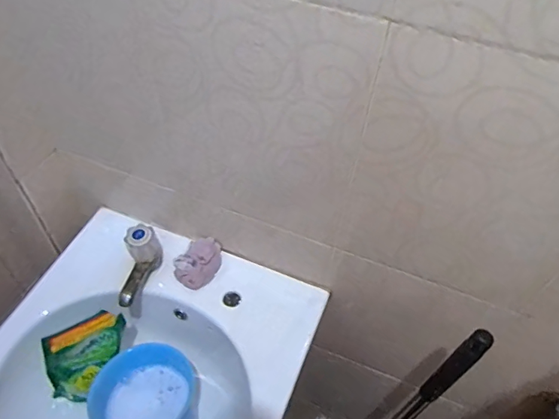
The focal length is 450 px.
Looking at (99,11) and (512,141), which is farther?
(99,11)

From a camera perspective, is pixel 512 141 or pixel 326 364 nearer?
pixel 512 141

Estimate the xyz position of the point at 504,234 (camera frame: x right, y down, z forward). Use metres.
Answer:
(0.246, 0.028, 0.494)

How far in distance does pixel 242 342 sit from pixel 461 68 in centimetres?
46.9

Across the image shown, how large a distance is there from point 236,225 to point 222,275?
8.5cm

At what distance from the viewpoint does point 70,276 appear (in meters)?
0.697

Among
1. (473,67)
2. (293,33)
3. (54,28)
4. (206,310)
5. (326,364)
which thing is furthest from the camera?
(326,364)

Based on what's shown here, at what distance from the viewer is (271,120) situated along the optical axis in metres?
0.499

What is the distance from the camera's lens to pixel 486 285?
56.2 cm

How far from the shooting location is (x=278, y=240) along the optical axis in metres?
0.673

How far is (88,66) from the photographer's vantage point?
0.556 metres

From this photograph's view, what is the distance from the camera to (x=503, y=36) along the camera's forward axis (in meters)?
0.351

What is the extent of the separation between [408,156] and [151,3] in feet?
1.000

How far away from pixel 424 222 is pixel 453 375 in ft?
0.661

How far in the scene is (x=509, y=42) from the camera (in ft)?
1.154

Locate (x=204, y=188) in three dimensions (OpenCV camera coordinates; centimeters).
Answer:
(-10.8, -3.0, 64.7)

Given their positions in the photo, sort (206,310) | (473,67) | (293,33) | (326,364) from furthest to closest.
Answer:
1. (326,364)
2. (206,310)
3. (293,33)
4. (473,67)

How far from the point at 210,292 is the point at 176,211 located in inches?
5.47

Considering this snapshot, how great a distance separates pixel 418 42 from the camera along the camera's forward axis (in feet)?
1.251

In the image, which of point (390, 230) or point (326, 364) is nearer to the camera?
point (390, 230)

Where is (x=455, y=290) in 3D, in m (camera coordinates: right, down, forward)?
(0.231, 0.105, 0.592)

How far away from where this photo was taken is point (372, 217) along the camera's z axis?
0.555m

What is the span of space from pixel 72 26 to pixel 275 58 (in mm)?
261
